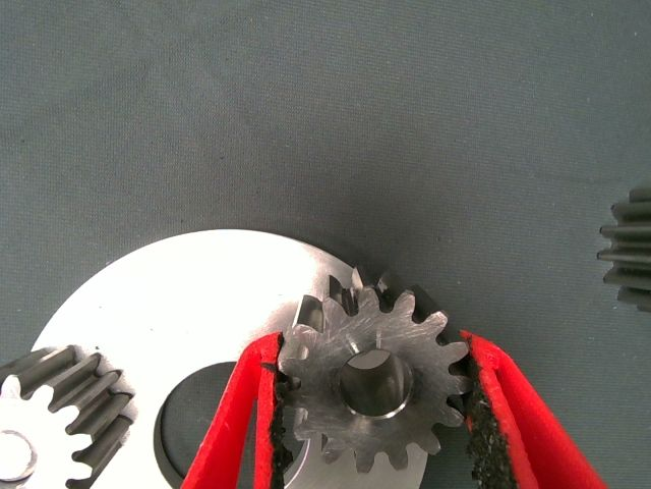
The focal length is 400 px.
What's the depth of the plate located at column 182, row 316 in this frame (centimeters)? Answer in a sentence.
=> The depth of the plate located at column 182, row 316 is 13.0 cm.
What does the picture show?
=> Red gripper fingers hold a metal gear over a round metal plate with holes, with two more gears partly in view on a dark surface.
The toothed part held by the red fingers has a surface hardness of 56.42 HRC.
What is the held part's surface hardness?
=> Its surface hardness is 56.42 HRC.
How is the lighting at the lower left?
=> Very bright and overexposed
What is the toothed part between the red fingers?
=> A metal gear
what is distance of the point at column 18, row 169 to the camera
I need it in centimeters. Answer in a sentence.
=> Seen from the camera, the point at column 18, row 169 lies at a depth of 13.0 cm.
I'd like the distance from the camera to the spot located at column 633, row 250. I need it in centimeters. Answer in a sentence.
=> The depth of the spot located at column 633, row 250 is 15.0 cm.
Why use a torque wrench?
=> It lets you tighten a bolt to a set torque without overtightening it.
